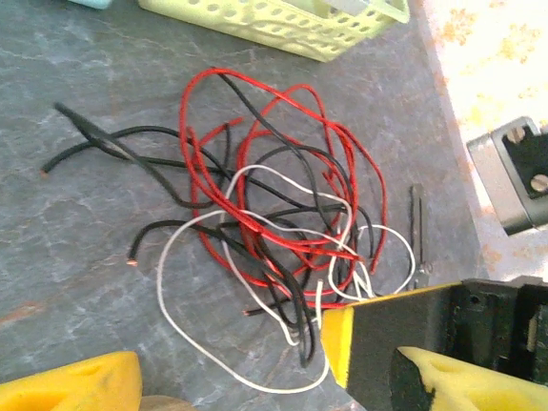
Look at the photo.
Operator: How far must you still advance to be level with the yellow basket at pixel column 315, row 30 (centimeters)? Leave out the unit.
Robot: 26.4
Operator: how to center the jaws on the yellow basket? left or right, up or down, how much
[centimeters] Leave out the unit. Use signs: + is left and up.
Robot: [-3.9, 8.5]
